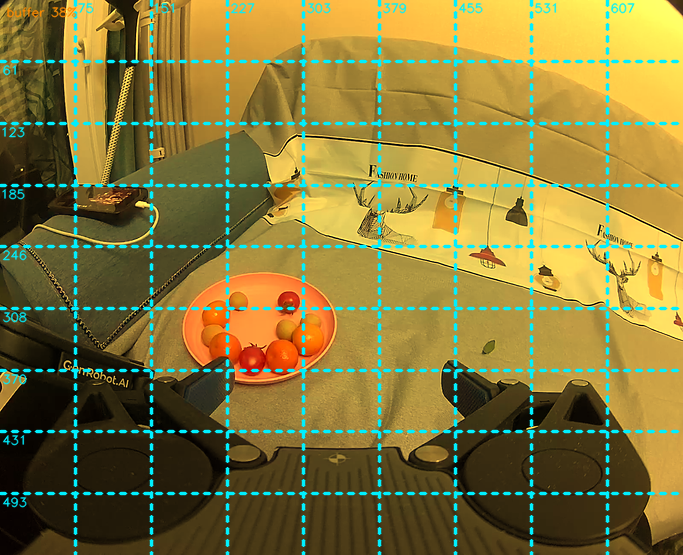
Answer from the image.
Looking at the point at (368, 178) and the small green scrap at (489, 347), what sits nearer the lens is the small green scrap at (489, 347).
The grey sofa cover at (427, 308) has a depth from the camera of 47 cm.
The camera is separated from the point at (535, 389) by 34 cm.
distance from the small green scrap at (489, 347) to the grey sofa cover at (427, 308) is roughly 11 cm
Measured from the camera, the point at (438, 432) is 30 cm away.
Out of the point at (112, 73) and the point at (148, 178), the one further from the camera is the point at (112, 73).
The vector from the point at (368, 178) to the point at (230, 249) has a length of 35 cm.
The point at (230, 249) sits 53 cm from the camera.
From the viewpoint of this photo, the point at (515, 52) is 55 cm away.
